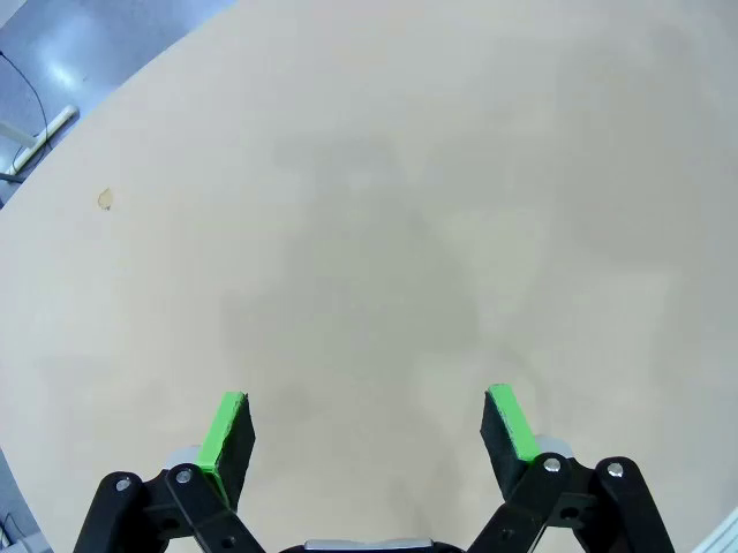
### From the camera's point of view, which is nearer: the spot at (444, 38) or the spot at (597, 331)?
The spot at (597, 331)

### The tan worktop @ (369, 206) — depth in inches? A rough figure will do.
~10 inches

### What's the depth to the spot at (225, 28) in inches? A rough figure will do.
~12 inches

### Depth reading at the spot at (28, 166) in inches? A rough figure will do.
~53 inches

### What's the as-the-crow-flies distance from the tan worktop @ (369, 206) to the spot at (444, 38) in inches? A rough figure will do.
~6 inches

